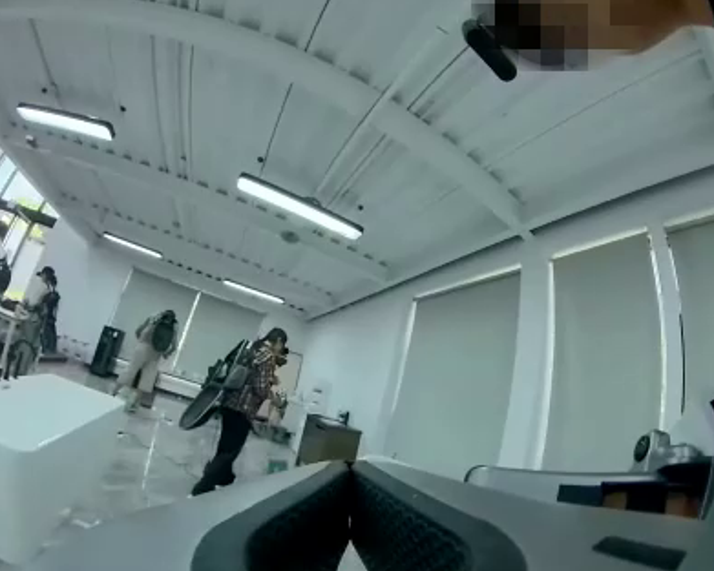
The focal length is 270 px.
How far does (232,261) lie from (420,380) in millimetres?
3881

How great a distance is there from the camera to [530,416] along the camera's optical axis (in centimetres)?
167.8

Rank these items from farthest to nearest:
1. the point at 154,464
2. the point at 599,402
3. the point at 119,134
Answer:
1. the point at 119,134
2. the point at 154,464
3. the point at 599,402

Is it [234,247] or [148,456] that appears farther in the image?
[234,247]

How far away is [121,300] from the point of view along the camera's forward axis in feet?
14.867

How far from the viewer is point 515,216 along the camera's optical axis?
2.159m

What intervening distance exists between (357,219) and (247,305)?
3522 millimetres

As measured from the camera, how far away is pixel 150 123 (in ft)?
6.913

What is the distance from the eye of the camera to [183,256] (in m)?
4.521

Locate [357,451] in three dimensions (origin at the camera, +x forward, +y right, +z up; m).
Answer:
(3.121, 0.011, -2.117)

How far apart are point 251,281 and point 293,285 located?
31.41 inches

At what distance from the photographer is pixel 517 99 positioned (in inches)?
57.17

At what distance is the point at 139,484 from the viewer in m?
1.469

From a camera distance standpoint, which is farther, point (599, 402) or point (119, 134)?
point (119, 134)

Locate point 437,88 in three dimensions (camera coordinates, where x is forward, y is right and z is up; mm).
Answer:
(1569, 501, 1253)

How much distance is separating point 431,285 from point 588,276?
1.798 meters

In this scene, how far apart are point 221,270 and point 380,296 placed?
2.923 m

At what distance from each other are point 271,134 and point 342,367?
11.307ft

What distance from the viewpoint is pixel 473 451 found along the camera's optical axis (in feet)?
6.717

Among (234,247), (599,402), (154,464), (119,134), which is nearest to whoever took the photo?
(599,402)

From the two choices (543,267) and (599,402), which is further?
(543,267)

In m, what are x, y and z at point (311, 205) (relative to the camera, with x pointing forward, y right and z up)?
(2.430, -0.399, 0.719)

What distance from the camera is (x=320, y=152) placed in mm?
2265
